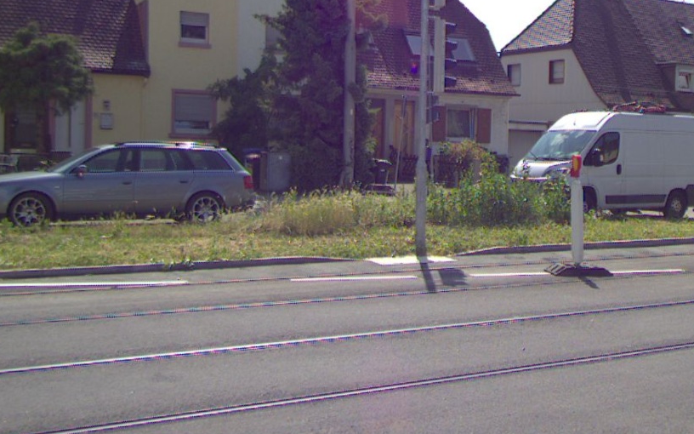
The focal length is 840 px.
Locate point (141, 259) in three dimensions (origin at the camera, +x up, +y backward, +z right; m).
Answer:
(-0.47, -10.19, -2.41)

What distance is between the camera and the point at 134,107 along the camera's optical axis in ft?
91.8

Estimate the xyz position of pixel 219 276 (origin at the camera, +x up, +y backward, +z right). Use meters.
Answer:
(-0.62, -9.36, -1.38)

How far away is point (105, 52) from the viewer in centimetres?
2730

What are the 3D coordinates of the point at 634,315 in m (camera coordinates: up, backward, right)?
(-0.88, -7.73, 2.70)

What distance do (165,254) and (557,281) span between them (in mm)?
4744

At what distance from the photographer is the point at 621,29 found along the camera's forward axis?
132 ft

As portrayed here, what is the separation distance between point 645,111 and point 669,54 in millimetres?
23051

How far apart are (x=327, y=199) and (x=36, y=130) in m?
13.5

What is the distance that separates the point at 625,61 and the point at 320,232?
99.6 ft

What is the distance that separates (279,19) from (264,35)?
509 cm

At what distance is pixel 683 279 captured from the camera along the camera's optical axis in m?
9.68

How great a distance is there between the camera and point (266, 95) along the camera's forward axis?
24.9 metres

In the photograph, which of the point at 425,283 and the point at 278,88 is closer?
the point at 425,283

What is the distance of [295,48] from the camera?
81.3 ft

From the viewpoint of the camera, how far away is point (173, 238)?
11.1 m

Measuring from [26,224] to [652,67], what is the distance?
34063 millimetres

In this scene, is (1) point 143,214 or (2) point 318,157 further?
(2) point 318,157

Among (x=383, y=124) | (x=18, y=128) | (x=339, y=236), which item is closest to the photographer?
(x=339, y=236)

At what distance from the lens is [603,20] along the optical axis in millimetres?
40095

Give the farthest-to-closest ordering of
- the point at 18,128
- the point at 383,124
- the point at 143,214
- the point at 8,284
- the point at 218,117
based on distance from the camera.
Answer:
the point at 383,124
the point at 218,117
the point at 18,128
the point at 143,214
the point at 8,284

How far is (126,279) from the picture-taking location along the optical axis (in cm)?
910
